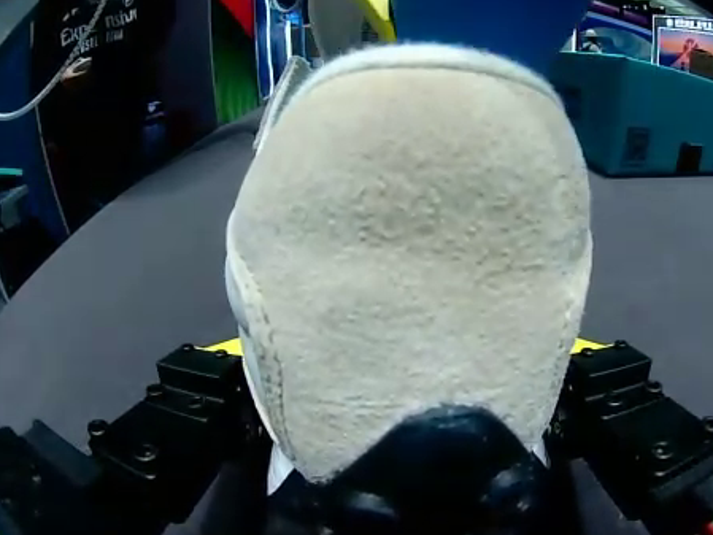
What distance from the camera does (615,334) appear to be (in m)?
0.131

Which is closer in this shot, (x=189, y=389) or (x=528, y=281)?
(x=528, y=281)

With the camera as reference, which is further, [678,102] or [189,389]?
[678,102]

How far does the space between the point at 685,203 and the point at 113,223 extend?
24.03 inches

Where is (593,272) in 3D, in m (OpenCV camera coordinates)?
(0.145, 0.009, 0.173)

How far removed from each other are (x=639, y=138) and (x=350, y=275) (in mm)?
395

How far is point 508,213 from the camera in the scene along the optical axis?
0.046 meters

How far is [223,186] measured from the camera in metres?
0.346

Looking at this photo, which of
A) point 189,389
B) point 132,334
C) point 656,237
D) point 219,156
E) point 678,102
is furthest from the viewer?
point 219,156

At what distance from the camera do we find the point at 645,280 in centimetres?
15.5

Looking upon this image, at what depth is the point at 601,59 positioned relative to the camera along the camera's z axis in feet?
0.804

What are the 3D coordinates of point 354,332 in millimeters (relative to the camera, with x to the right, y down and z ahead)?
(0, 10, 54)

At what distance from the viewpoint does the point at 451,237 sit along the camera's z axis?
48 millimetres

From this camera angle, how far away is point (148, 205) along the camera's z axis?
325mm

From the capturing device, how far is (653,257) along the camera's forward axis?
0.170m

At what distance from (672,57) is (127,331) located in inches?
292.44

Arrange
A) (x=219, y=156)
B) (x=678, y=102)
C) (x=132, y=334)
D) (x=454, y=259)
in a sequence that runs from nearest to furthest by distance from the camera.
(x=454, y=259)
(x=132, y=334)
(x=678, y=102)
(x=219, y=156)

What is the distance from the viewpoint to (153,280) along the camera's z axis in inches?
8.24

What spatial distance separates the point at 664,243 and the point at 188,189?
0.474m

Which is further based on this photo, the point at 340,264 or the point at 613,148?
the point at 613,148

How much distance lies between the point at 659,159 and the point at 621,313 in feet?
0.953

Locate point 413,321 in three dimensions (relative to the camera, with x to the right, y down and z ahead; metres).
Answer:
(0.009, 0.008, 0.052)

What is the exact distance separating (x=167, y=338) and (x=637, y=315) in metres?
0.256
